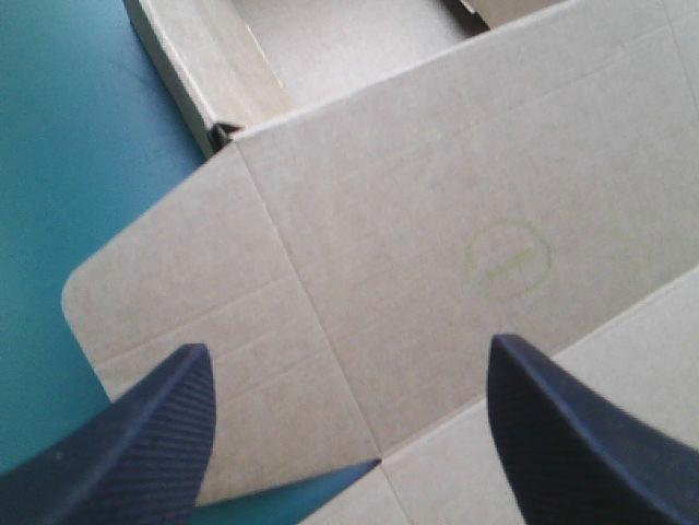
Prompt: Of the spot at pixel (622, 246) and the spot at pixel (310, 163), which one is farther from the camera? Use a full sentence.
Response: Of the spot at pixel (310, 163) and the spot at pixel (622, 246), the camera is farther from the spot at pixel (622, 246).

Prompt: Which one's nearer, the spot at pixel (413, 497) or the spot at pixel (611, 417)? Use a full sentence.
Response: Between the spot at pixel (413, 497) and the spot at pixel (611, 417), the one closer to the camera is the spot at pixel (611, 417).

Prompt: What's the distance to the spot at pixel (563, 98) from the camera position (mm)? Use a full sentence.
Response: Looking through the camera, the spot at pixel (563, 98) is about 298 millimetres away.

